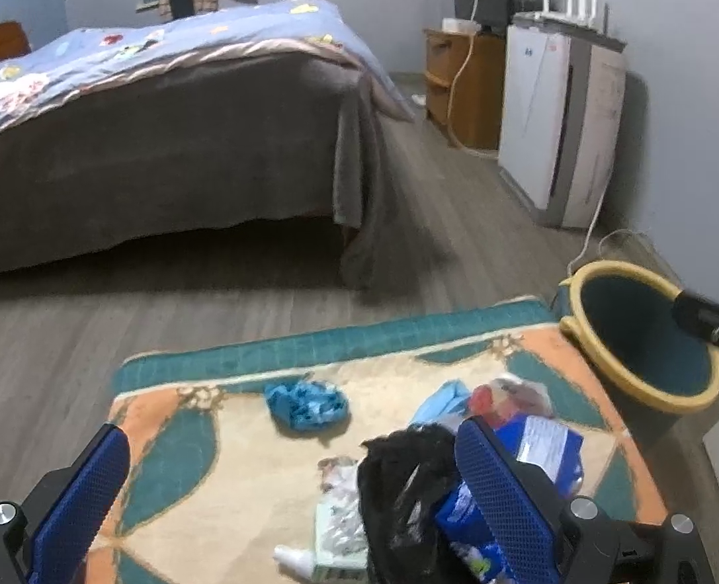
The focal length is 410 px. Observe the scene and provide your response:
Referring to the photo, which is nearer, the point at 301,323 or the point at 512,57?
the point at 301,323

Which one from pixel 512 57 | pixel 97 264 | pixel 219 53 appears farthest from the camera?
pixel 512 57

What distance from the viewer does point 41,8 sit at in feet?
5.859

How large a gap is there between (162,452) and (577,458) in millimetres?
346

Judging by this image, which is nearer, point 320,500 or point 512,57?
point 320,500

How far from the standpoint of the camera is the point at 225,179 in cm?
77.0

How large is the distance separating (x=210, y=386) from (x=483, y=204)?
41.82 inches

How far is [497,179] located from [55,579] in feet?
5.004

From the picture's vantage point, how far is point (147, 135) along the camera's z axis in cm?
71.0

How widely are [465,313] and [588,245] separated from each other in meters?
0.830

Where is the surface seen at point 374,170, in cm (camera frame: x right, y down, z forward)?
(3.4, -23.7, 77.5)

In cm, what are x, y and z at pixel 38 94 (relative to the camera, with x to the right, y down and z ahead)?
(-73.3, -49.5, 65.8)

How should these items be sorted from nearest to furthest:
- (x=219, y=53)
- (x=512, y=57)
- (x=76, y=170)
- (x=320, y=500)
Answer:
1. (x=320, y=500)
2. (x=219, y=53)
3. (x=76, y=170)
4. (x=512, y=57)

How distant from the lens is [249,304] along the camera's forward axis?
83.5 cm

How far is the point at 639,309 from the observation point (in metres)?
0.524

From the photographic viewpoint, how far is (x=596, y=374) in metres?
0.395

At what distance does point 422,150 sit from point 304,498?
152.4cm

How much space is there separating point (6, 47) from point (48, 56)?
742 mm

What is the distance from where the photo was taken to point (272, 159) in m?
0.750

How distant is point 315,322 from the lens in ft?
2.610

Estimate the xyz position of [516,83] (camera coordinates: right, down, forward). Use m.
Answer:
(0.520, -0.656, 1.110)

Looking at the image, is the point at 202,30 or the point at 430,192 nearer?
the point at 202,30

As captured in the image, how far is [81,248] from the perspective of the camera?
0.839 m
